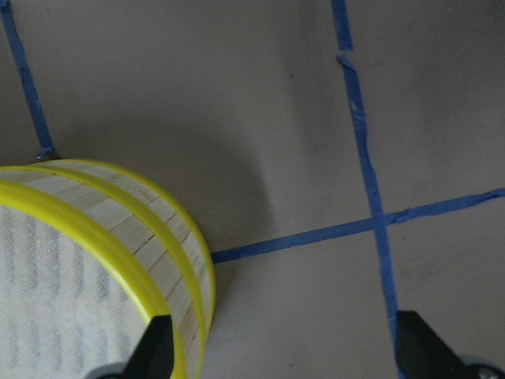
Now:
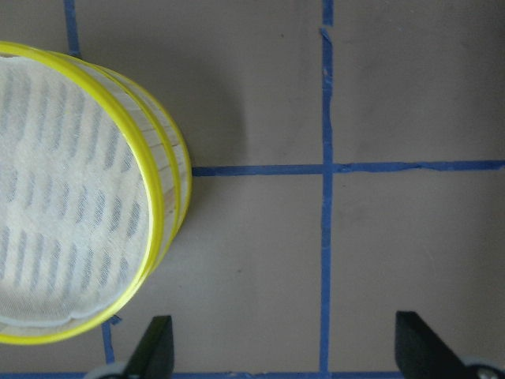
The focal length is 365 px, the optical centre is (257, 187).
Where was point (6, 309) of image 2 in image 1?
out of view
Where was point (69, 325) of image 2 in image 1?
out of view
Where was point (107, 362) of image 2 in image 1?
out of view
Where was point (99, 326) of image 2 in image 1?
out of view
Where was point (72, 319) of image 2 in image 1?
out of view
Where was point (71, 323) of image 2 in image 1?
out of view
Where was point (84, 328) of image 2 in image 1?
out of view
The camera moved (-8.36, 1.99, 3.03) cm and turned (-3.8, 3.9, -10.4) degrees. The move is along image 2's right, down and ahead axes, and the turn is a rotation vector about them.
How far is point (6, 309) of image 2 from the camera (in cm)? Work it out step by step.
In image 1: out of view, so can't triangulate
Estimated depth ≈ 29.7 cm
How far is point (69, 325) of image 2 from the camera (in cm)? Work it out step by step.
In image 1: out of view, so can't triangulate
Estimated depth ≈ 28.1 cm
